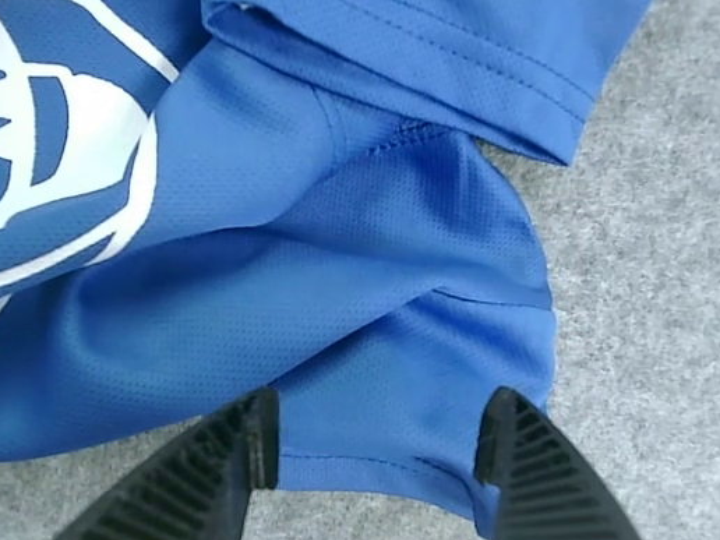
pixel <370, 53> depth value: 14.7 cm
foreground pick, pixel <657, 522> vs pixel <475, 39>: pixel <475, 39>
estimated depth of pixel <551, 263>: 18.2 cm
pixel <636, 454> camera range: 18.2 cm
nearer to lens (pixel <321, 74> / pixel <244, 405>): pixel <244, 405>
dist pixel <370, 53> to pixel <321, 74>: 1.2 cm
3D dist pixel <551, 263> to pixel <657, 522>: 8.2 cm
